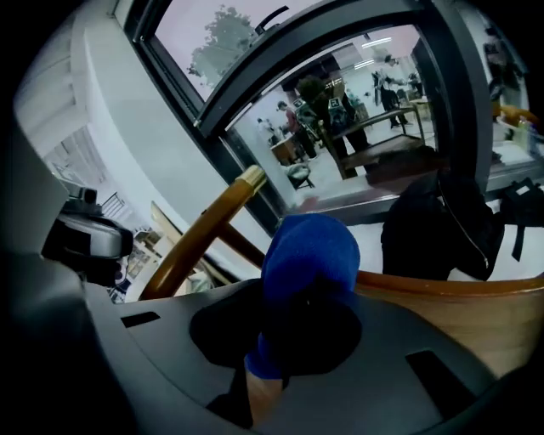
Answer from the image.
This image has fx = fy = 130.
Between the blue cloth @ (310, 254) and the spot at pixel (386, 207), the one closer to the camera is the blue cloth @ (310, 254).
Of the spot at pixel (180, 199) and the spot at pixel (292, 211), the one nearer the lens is the spot at pixel (180, 199).
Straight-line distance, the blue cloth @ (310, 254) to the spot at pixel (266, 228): 25 inches.
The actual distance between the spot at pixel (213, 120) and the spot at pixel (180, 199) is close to 13 inches.
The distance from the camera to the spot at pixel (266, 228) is 28 inches.
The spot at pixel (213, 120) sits 16 inches from the camera.
